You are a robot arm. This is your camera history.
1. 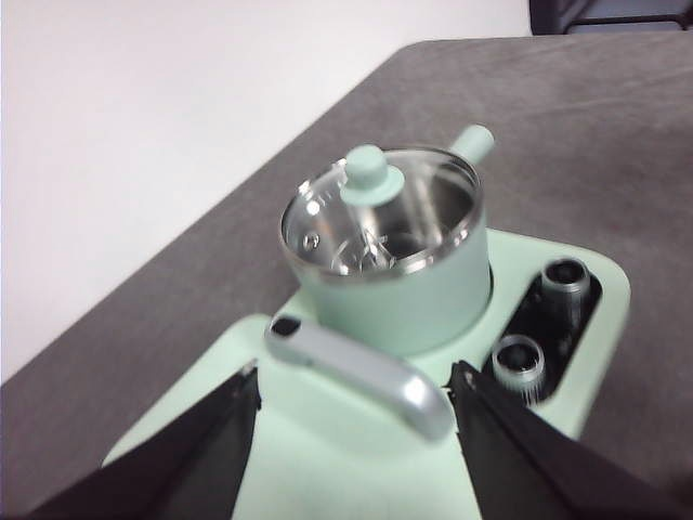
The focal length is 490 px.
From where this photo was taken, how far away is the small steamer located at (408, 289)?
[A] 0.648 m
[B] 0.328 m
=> B
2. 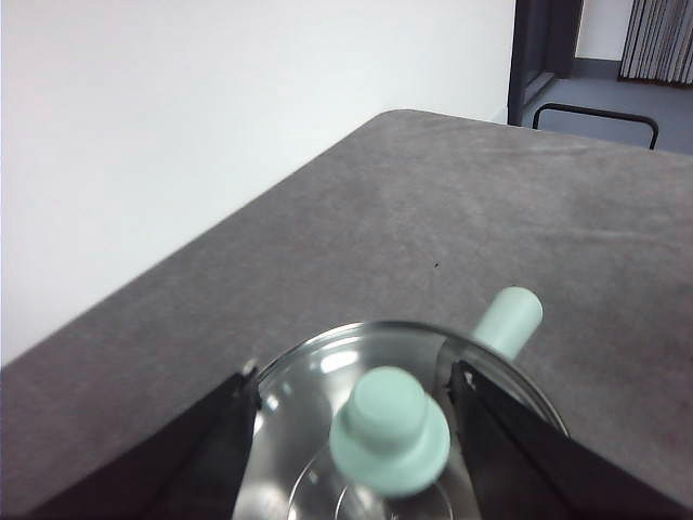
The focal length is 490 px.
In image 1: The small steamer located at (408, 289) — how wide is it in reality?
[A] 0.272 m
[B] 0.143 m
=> B
